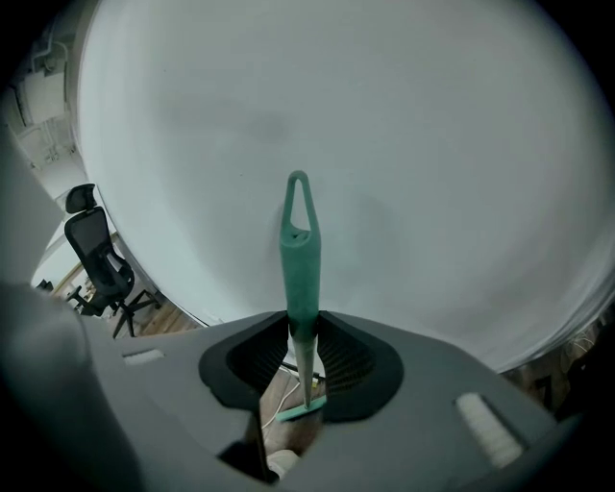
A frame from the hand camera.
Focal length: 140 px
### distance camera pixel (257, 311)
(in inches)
8.0 inches

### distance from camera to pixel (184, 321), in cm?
75.4 centimeters

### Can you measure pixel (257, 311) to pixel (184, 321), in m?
1.045 meters

